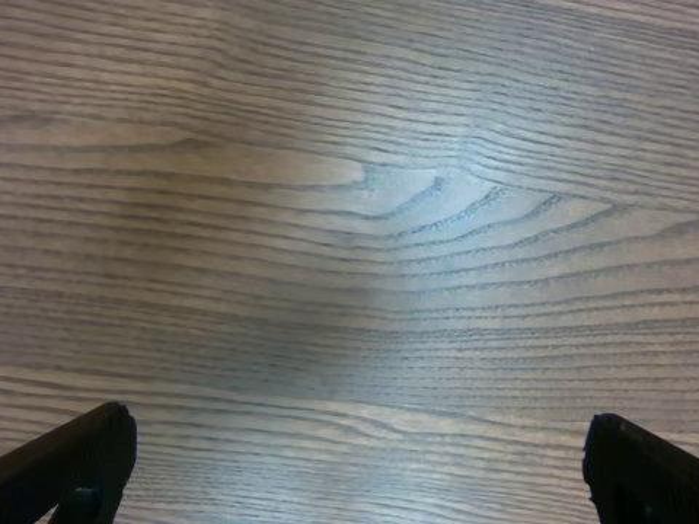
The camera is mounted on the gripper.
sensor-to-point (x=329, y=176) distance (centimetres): 23
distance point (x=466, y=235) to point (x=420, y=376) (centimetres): 8
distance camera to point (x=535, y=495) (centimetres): 26
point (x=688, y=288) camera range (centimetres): 25
